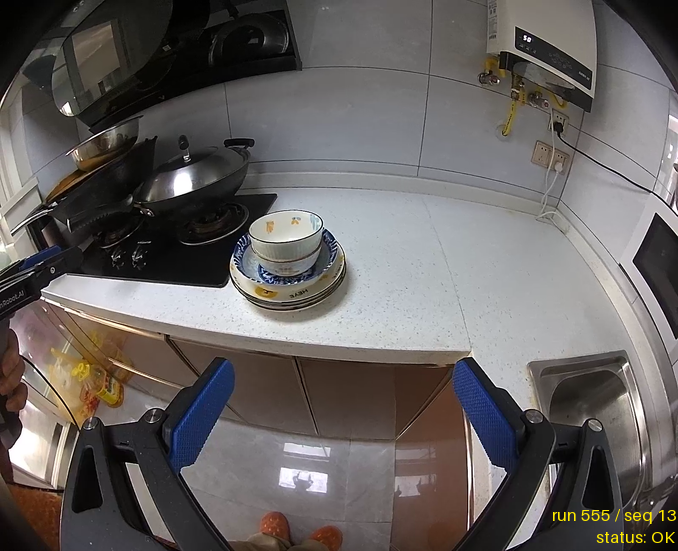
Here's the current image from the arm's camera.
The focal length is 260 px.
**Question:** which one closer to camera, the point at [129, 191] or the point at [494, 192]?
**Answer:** In this photo, of the point at [129, 191] and the point at [494, 192], the one closer to the camera is the point at [129, 191].

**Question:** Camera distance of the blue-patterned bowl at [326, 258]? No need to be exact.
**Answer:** The depth at the blue-patterned bowl at [326, 258] is 406mm.

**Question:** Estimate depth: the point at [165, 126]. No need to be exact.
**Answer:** The point at [165, 126] has a depth from the camera of 601mm.

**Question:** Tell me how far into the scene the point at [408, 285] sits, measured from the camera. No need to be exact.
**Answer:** The point at [408, 285] sits 454mm from the camera.

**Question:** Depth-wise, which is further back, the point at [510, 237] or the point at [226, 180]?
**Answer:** As for the point at [510, 237] and the point at [226, 180], the farther away is the point at [510, 237].

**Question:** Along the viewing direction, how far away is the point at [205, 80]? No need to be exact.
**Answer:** Seen from the camera, the point at [205, 80] lies at a depth of 472mm.

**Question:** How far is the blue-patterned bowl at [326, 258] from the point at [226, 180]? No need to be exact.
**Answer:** Measured point to point, the blue-patterned bowl at [326, 258] and the point at [226, 180] are 281mm apart.

